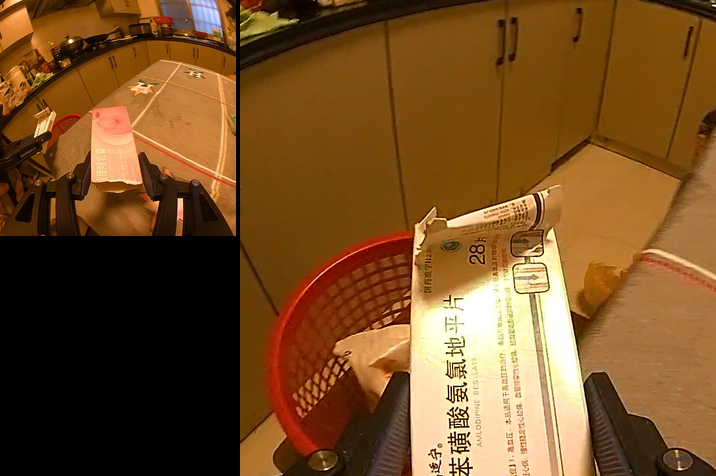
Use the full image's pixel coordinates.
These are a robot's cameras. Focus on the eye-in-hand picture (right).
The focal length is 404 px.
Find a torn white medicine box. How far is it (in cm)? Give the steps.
Location: (497, 386)
Edge pixels: (409, 393), (580, 372)
Size in the image = √((580 - 409)² + (393 - 372)²) = 172 px
True size ≈ 4.9 cm
Distance = focal length × true size / size in the image = 404 × 4.9 / 172 = 11.5 cm
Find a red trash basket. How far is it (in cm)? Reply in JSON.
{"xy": [329, 338], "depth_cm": 30.4}
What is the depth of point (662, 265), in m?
0.217
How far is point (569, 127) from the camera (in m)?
1.451
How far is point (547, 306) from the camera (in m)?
0.125
